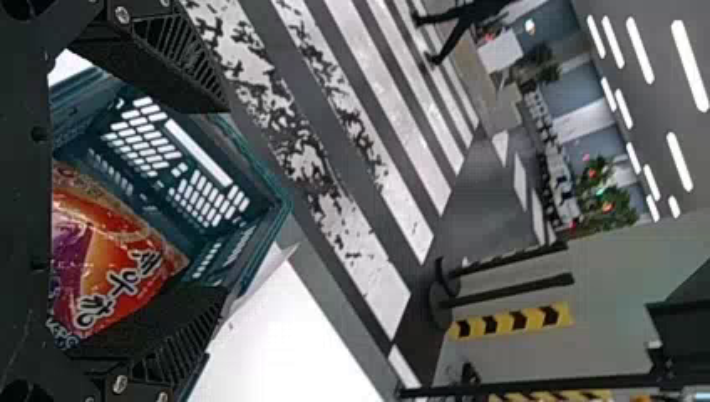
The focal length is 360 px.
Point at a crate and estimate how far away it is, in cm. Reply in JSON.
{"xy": [171, 159], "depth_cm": 39.0}
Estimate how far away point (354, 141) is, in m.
2.434
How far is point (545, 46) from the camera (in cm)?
1291.6
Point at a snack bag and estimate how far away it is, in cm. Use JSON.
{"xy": [116, 262], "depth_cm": 34.0}
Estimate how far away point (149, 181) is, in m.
0.418
